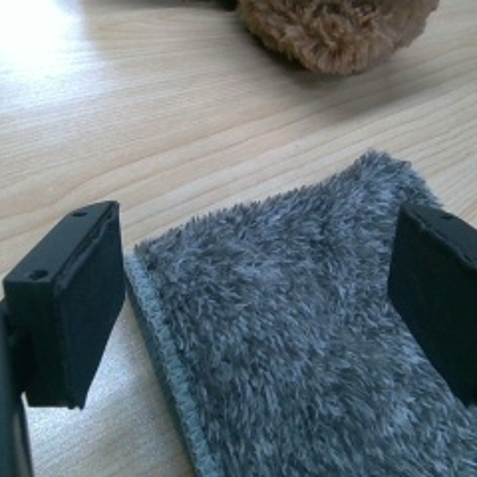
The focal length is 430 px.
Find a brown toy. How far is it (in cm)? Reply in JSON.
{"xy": [336, 34], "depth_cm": 21.4}
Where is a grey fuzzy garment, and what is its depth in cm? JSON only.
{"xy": [309, 392], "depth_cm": 13.3}
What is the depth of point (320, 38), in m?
0.219
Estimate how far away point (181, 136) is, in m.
0.210
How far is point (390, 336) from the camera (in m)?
0.154
